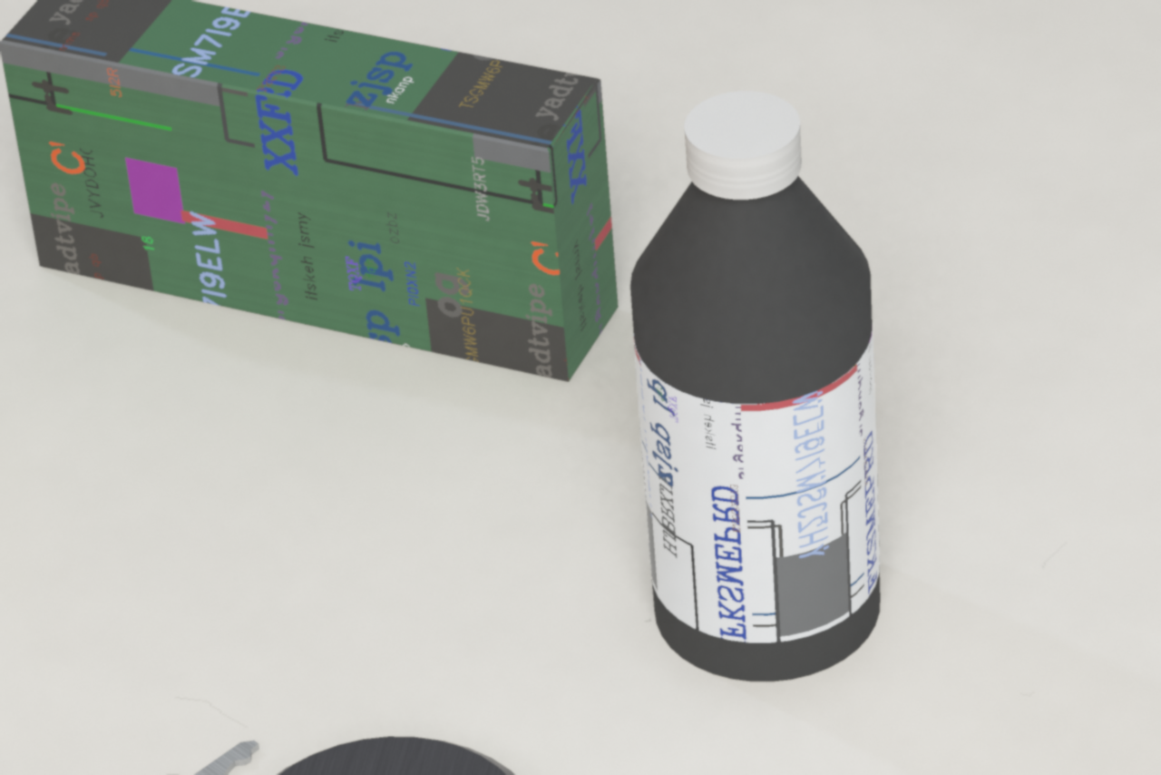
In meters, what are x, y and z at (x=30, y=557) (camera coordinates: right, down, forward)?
(-0.161, 0.050, 1.256)

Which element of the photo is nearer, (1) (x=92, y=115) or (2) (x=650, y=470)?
(2) (x=650, y=470)

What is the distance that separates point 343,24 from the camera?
1.462 meters

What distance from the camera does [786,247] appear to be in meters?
1.119

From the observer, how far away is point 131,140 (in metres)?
1.314

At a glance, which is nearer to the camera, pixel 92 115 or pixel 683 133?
pixel 92 115

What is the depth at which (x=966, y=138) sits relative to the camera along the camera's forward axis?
1.387 metres

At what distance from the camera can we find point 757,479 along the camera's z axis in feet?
3.766

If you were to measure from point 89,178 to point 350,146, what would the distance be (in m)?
0.099

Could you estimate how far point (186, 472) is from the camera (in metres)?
1.282

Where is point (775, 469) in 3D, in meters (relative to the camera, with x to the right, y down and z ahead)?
(0.052, 0.022, 1.146)

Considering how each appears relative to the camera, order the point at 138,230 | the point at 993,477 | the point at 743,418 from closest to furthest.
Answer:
the point at 743,418 → the point at 993,477 → the point at 138,230

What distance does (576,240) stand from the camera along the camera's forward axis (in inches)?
50.53

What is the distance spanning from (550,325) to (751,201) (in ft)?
0.613

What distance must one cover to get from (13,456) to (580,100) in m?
0.202

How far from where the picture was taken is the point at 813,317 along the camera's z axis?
112.3cm

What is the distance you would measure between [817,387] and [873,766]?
0.109 metres

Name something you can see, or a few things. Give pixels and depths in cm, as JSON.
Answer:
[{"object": "box", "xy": [318, 176], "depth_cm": 129.1}]
